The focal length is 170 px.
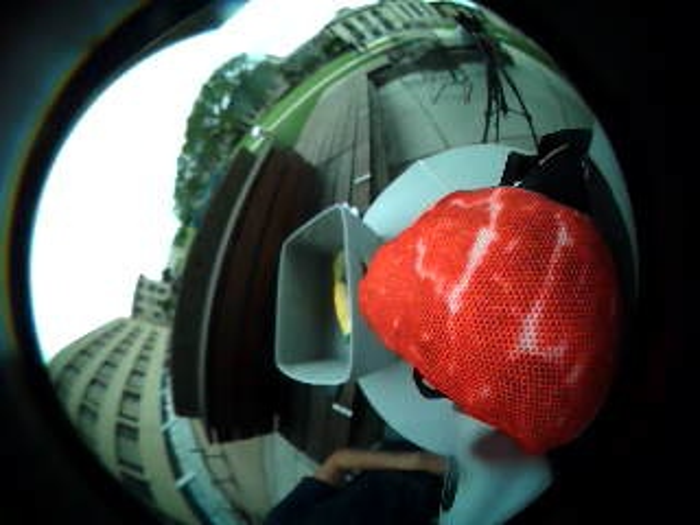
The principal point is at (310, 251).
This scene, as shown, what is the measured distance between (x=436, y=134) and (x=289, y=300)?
1.796m

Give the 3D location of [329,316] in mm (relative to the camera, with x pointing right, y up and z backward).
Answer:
(57, -203, -508)

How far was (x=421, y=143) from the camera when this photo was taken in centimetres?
119.4

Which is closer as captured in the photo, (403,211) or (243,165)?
(403,211)

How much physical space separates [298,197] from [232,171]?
0.603m

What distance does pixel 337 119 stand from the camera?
1824 millimetres

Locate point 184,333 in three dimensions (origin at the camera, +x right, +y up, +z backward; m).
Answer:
(-0.782, -0.512, -0.827)

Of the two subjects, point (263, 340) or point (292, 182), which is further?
point (292, 182)

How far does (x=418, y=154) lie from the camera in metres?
1.183

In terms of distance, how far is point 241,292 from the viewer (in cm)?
94.9

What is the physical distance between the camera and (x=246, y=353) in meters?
0.866

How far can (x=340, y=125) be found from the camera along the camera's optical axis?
1692mm

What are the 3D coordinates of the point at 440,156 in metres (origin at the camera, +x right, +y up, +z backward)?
(0.387, 0.285, -0.382)

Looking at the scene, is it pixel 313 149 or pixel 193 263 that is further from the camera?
pixel 313 149

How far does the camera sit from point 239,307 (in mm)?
919

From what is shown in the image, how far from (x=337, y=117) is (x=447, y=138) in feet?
4.702

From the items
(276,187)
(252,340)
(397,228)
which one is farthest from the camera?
(276,187)

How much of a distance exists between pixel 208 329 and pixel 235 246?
510 millimetres

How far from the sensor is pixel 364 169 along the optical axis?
1098 millimetres

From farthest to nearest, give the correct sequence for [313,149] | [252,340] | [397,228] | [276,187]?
[313,149] > [276,187] > [252,340] > [397,228]

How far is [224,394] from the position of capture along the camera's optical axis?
2.321 feet

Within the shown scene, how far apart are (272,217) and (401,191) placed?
2.989ft

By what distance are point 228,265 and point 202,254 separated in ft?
0.830
